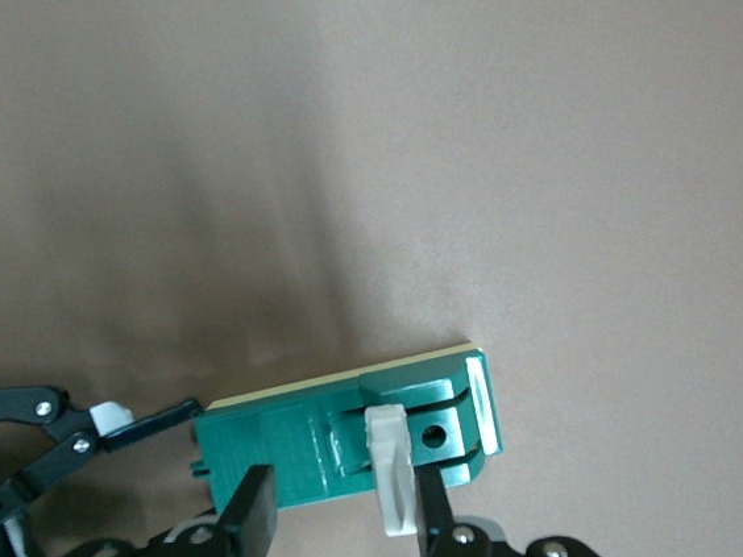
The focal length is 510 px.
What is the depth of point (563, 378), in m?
0.235
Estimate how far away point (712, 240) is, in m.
0.232
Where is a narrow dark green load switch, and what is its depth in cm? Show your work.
Location: (304, 427)
Endpoints: (195, 475), (495, 407)
Span in the image = √((495 - 195)² + (475 - 407)²) = 308 px
True span ≈ 12.4 cm
Depth = focal length · true span / span in the image = 510 · 12.4 / 308 = 20.5 cm
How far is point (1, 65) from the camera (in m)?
0.213
